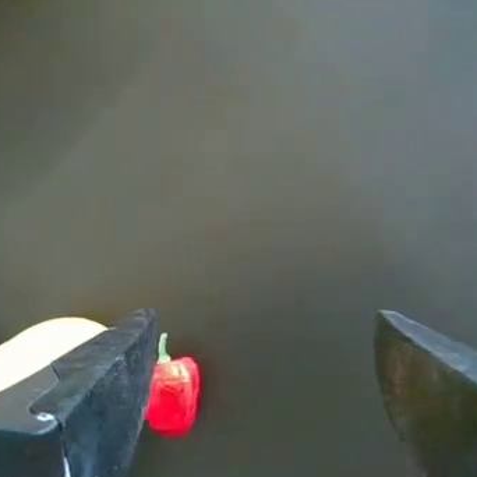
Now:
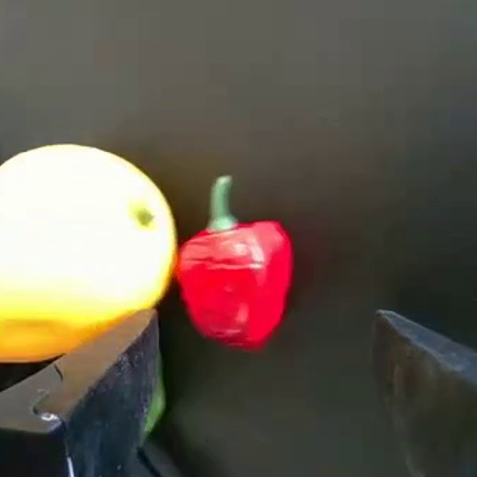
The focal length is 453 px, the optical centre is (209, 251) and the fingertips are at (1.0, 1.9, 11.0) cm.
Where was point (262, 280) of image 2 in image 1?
[187, 390]
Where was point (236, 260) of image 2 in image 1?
[173, 378]
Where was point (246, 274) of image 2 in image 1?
[179, 386]
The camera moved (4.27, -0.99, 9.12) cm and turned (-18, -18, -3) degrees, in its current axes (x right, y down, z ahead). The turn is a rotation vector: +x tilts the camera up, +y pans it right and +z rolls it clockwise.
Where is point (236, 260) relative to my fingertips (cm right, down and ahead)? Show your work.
In image 1: (173, 378)
Lens distortion: small
With the camera's turn undone = (173, 378) rotated by (18, 18, 3) degrees = (314, 234)
Shift in x = 314 - 236 = 78 px
Pixels from centre = 314 - 209 = 105 px
Depth = (focal length · move right - pixels from centre · move ahead) / shift = (453 · 4.27 - 105 · 9.12) / 78 = (1934.31 - 957.6) / 78 = 976.71 / 78 = 12.5 cm
Right of the camera = (x - centre x) · depth / focal length = (236 - 209) · 12.5 / 453 = 0.7 cm
Down from the camera = (y - centre y) · depth / focal length = (260 - 251) · 12.5 / 453 = 0.2 cm
Offset = (right, down, depth) - fingertips = (0.7, 0.2, 12.5) - (1.0, 1.9, 11.0) = (-0.3, -1.7, 1.5) cm
Between the fingers? no
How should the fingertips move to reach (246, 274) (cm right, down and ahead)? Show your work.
In image 1: (179, 386)
Lens distortion: small
With the camera's turn undone = (179, 386) rotated by (18, 18, 3) degrees = (320, 242)
Shift in x = 320 - 246 = 74 px
Pixels from centre = 320 - 209 = 111 px
Depth = (focal length · move right - pixels from centre · move ahead) / shift = (453 · 4.27 - 111 · 9.12) / 74 = (1934.31 - 1012.32) / 74 = 921.99 / 74 = 12.5 cm
Right of the camera = (x - centre x) · depth / focal length = (246 - 209) · 12.5 / 453 = 1.0 cm
Down from the camera = (y - centre y) · depth / focal length = (274 - 251) · 12.5 / 453 = 0.6 cm
Offset = (right, down, depth) - fingertips = (1.0, 0.6, 12.5) - (1.0, 1.9, 11.0) = (0.0, -1.3, 1.5) cm
Between the fingers? no
